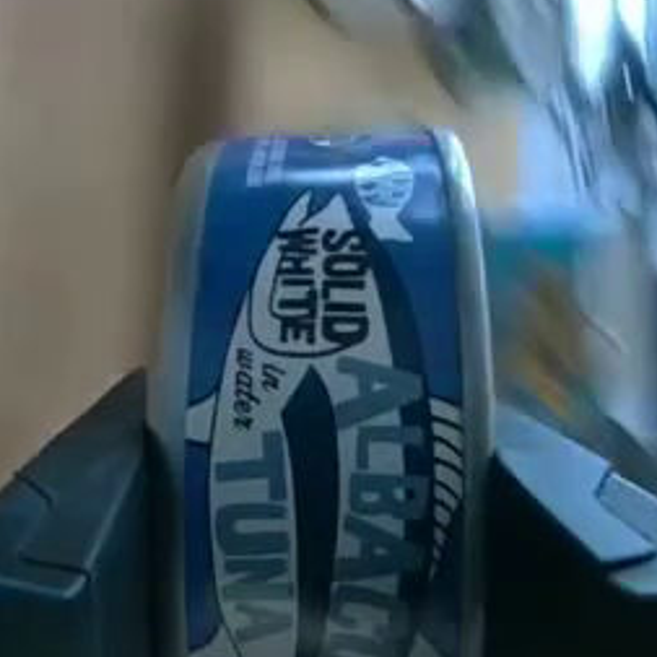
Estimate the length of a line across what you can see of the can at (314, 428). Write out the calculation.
Physical span ~ 3.2 cm
Edge pixels: (151, 428), (489, 428)
Span in the image = 489 - 151 = 338 px
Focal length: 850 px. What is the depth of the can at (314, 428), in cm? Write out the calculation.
Depth = focal length * physical span / span in the image = 850 * 3.2 / 338 = 8.0 cm
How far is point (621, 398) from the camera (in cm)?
29.4
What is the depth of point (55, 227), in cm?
25.9
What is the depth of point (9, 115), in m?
0.249
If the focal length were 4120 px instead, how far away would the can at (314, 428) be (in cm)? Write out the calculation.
Depth = focal length * physical span / span in the image = 4120 * 3.2 / 338 = 39.0 cm
